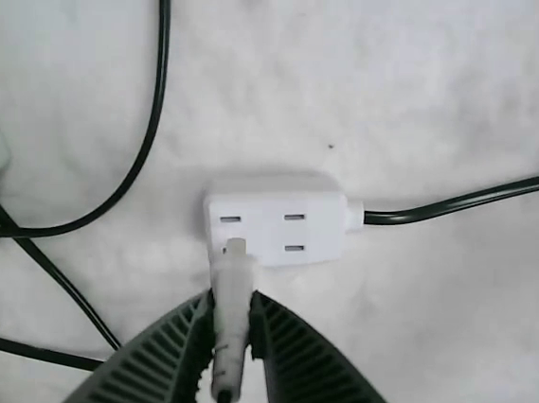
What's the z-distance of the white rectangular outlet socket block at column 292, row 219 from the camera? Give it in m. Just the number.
0.15
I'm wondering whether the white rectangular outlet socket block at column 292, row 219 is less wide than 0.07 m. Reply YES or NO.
YES
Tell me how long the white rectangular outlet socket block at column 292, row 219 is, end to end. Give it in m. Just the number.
0.06
